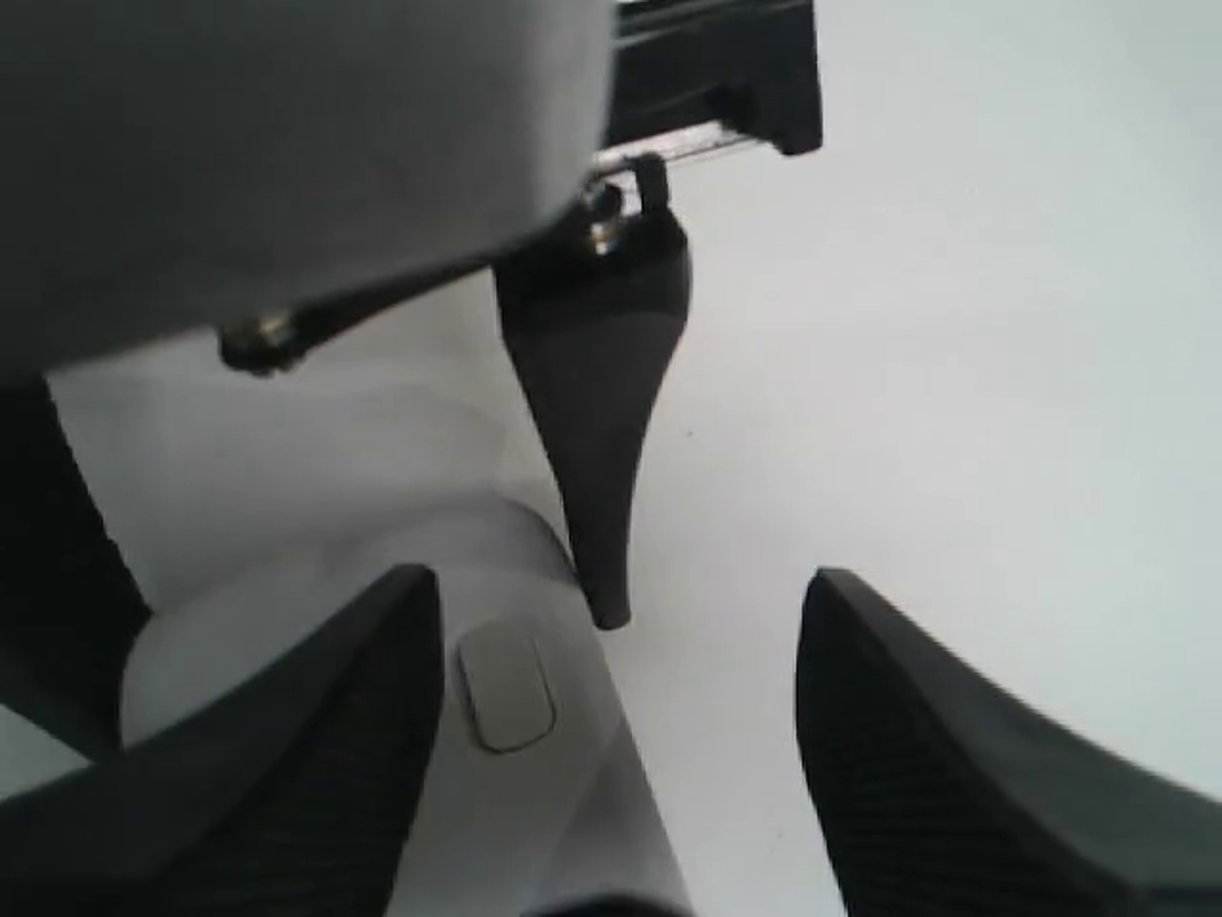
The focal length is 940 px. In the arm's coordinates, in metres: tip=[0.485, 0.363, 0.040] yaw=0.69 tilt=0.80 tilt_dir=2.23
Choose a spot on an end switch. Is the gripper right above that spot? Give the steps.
End switch: pixel (506, 690)
Going straight down, the gripper lands at: (608, 714)
Offset right in the picture ~ -0.016 m
Offset up in the picture ~ 0.003 m
Picture right, in the arm's axes = (cos(yaw), sin(yaw)) = (cos(0.69), sin(0.69)) = (0.771, 0.637)
Picture up, in the arm's axes = (-sin(yaw), cos(yaw)) = (-0.637, 0.771)
Move = offset right * picture right + offset up * picture up = -0.016 * (0.771, 0.637) + 0.003 * (-0.637, 0.771) = (-0.014, -0.008) m
Target = tip + move = (0.485, 0.363) + (-0.014, -0.008) = (0.471, 0.355) m
Length of the move = sqrt((-0.014)**2 + (-0.008)**2) = 0.016 m
Lined up (within 0.02 m)? 0.016 < 0.02, so yes
